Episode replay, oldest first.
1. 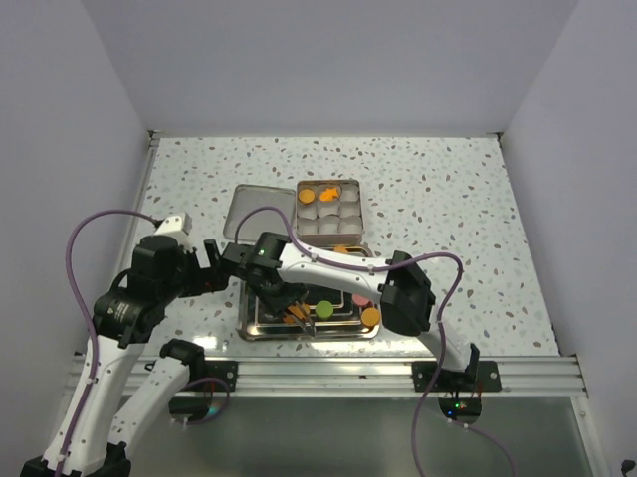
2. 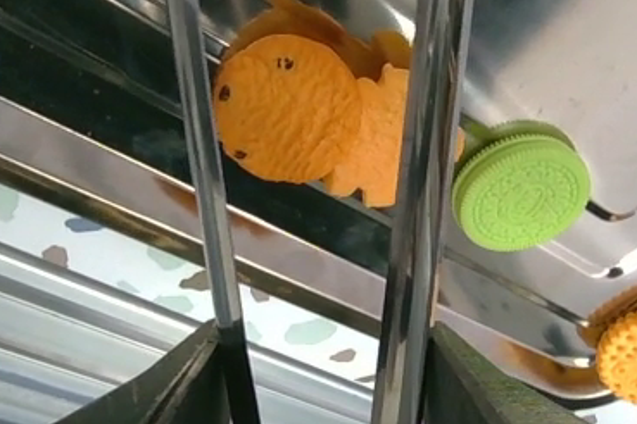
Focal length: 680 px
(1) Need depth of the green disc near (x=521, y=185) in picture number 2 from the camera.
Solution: Depth: 21.8 cm.
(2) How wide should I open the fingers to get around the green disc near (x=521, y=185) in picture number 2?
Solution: Roughly 4.2 cm.
